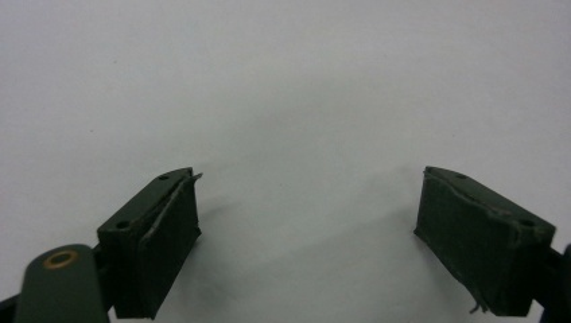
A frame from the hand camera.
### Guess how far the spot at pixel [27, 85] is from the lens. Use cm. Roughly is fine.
I'd estimate 14 cm.

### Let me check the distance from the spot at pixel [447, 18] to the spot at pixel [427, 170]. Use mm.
Roughly 120 mm.

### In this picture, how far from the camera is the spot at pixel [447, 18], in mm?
It's roughly 161 mm from the lens.

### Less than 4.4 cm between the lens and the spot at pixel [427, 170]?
Nope.

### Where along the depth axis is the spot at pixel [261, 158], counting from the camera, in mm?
It's 119 mm away.

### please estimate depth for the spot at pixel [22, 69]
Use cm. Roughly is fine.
Depth: 14 cm.

